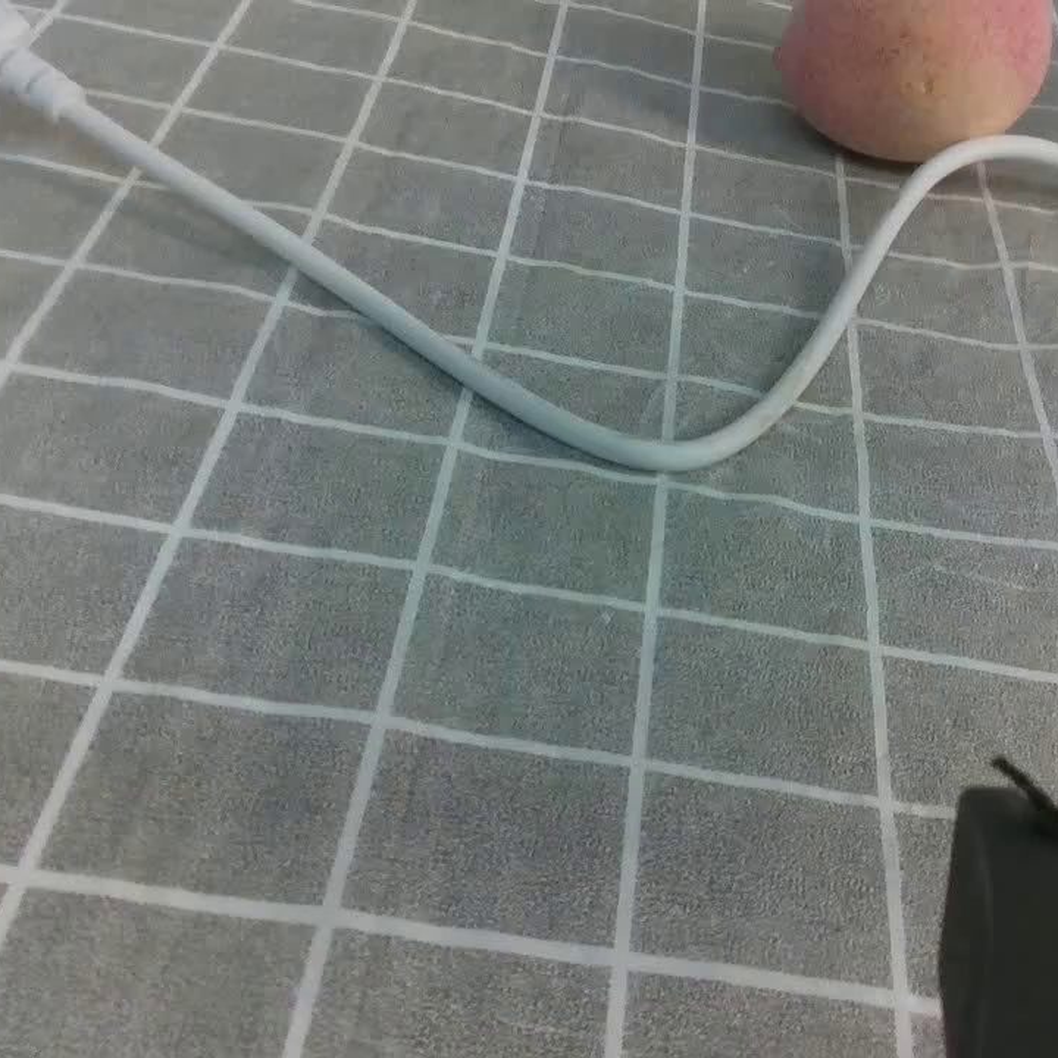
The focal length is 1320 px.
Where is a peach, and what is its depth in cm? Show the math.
Location: (911, 71)
Opposite edges: (785, 80), (1042, 80)
Apparent span = 1042 - 785 = 257 px
Actual span ~ 7.6 cm
Distance from the camera = focal length * actual span / apparent span = 1320 * 7.6 / 257 = 39.0 cm
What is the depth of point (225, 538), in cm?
24.8
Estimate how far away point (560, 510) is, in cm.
27.7
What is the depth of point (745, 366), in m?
0.331
